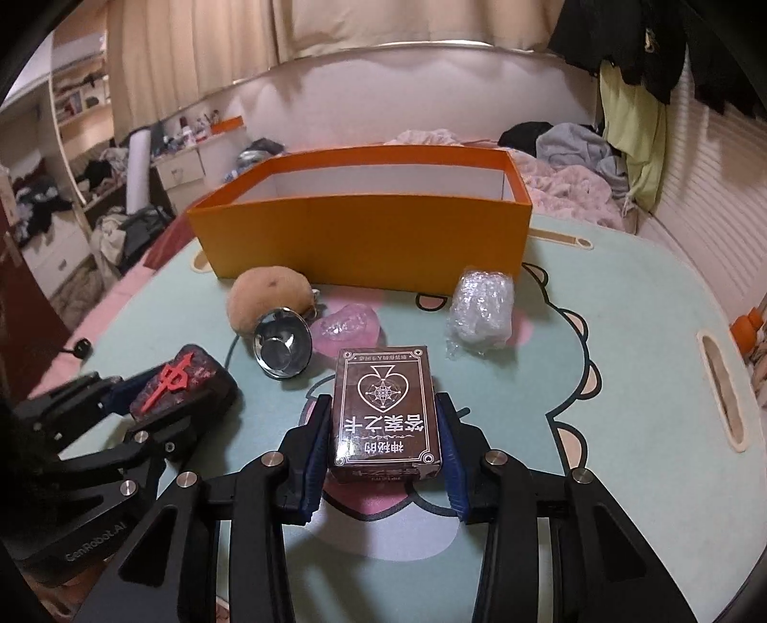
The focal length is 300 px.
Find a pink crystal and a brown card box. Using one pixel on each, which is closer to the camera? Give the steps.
Pink crystal: at (345, 328), depth ≈ 15.3 cm
Brown card box: at (384, 417), depth ≈ 10.3 cm
Compare the depths: 10.3 < 15.3
Closer: brown card box
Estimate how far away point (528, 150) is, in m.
0.99
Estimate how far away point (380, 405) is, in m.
0.11
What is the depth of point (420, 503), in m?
0.10
